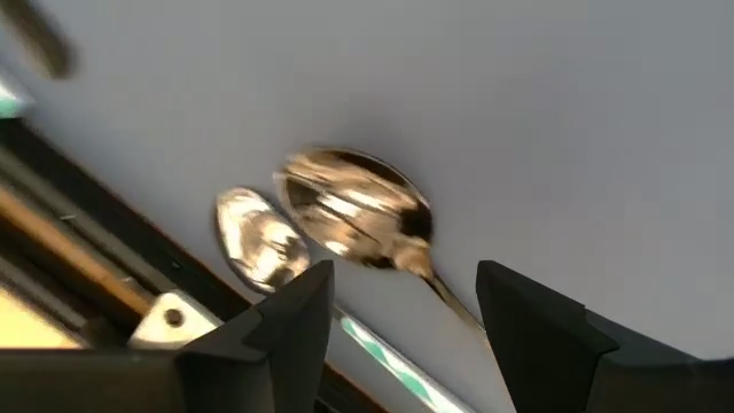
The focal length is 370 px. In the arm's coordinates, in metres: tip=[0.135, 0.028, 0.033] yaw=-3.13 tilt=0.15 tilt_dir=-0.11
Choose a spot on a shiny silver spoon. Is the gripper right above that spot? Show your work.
Shiny silver spoon: pixel (356, 204)
Where the gripper would land: (410, 235)
Error right in the picture ≈ -0.019 m
Error up in the picture ≈ 0.013 m
Picture right, in the arm's axes = (cos(yaw), sin(yaw)) = (cos(-3.13), sin(-3.13)) = (-1.000, -0.012)
Picture up, in the arm's axes = (-sin(yaw), cos(yaw)) = (0.012, -1.000)
Move = error right × picture right + error up × picture up = -0.019 × (-1.000, -0.012) + 0.013 × (0.012, -1.000) = (0.019, -0.013) m
Target = tip + move = (0.135, 0.028) + (0.019, -0.013) = (0.154, 0.015) m
Length of the move = √(0.019² + (-0.013)²) = 0.023 m
Lined up (within 0.02 m)? 0.023 ≥ 0.02, so no
